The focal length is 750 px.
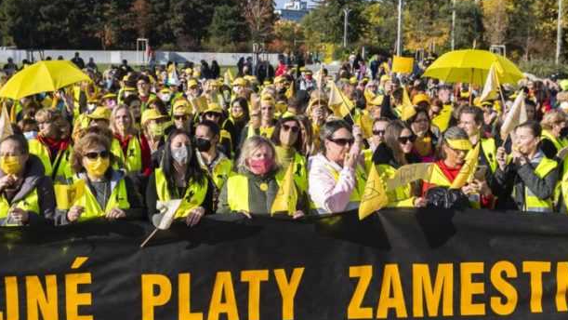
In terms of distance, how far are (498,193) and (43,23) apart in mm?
64519

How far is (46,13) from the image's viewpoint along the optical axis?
64753mm

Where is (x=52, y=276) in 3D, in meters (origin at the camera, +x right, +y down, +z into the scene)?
(-1.42, 0.72, 4.56)

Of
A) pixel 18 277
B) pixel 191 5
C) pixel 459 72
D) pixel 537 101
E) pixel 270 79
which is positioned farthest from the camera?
pixel 191 5

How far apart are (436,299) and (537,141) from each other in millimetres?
1747

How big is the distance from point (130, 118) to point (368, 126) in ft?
9.14

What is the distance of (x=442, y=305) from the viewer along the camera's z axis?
16.0 ft

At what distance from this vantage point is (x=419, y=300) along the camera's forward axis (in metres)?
4.87

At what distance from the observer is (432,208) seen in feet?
16.0

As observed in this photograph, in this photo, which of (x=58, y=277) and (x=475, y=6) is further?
(x=475, y=6)

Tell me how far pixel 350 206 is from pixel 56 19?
6561 cm

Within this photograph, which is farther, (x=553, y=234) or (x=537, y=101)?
(x=537, y=101)

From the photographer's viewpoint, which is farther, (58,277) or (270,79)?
(270,79)

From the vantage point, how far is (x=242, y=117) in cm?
1002

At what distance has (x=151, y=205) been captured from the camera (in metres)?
5.08

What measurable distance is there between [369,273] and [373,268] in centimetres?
4

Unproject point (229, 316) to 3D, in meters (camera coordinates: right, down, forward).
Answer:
(-0.35, 0.99, 4.73)

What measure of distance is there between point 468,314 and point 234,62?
52692mm

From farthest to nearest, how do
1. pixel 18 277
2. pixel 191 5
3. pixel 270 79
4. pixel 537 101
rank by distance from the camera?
1. pixel 191 5
2. pixel 270 79
3. pixel 537 101
4. pixel 18 277

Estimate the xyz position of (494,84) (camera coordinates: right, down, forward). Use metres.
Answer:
(2.58, -0.93, 9.20)

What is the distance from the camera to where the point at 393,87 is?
47.5ft

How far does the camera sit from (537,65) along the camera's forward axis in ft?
144

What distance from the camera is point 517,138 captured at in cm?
579
